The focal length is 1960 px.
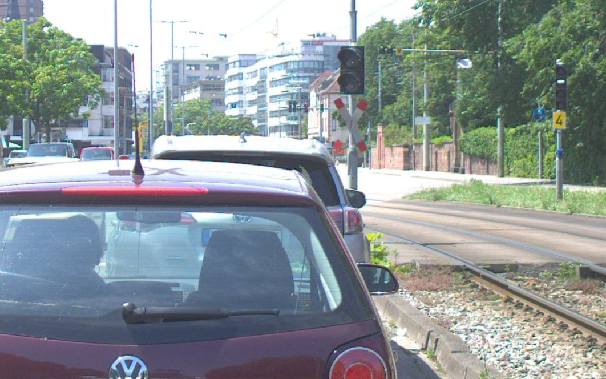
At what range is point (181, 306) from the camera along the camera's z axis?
18.2ft

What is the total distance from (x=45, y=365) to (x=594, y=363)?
968cm

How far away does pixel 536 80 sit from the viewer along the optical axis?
2998 inches

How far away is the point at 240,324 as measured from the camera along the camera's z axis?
650 centimetres

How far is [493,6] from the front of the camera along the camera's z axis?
75.1 meters

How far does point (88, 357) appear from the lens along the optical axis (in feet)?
17.1

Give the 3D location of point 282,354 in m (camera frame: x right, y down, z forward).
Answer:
(-0.06, 0.45, 5.32)

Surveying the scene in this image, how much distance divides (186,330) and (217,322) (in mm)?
881

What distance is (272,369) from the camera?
523 centimetres

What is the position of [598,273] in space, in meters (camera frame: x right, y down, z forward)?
(3.55, 1.01, 23.74)

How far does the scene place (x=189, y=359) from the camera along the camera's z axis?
5216 mm

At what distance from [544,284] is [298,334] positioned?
1816 centimetres

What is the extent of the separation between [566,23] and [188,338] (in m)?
64.9

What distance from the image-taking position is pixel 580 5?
228 feet

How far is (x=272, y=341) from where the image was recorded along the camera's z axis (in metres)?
5.26

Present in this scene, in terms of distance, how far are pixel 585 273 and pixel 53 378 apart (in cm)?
1926

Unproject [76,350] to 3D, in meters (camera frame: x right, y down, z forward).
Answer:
(-0.60, 0.43, 5.19)
